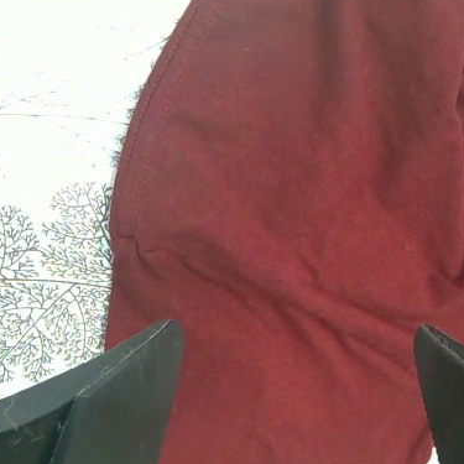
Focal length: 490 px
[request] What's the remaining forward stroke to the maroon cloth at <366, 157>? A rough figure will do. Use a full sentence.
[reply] The axial distance from the jaws to the maroon cloth at <366, 157> is 0.11 m.
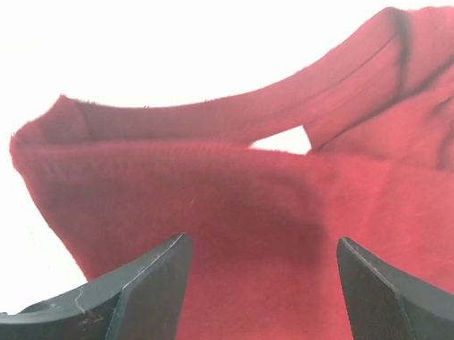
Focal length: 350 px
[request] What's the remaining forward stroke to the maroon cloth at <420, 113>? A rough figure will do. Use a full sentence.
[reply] The axial distance from the jaws to the maroon cloth at <420, 113> is 0.07 m.
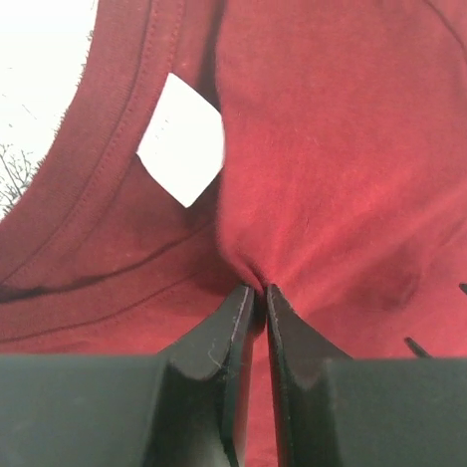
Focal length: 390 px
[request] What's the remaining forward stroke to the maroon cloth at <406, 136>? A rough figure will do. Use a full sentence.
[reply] The axial distance from the jaws to the maroon cloth at <406, 136> is 0.09 m.
